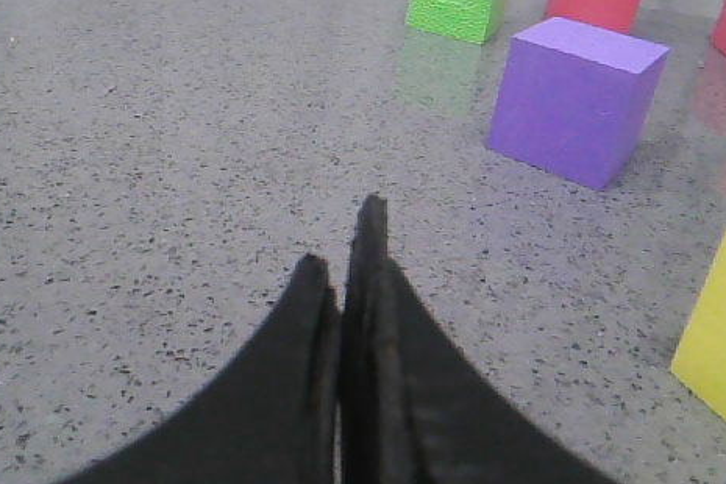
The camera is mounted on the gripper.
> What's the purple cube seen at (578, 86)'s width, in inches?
It measures about 2.8 inches.
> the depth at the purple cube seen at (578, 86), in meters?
Approximately 0.348 meters.
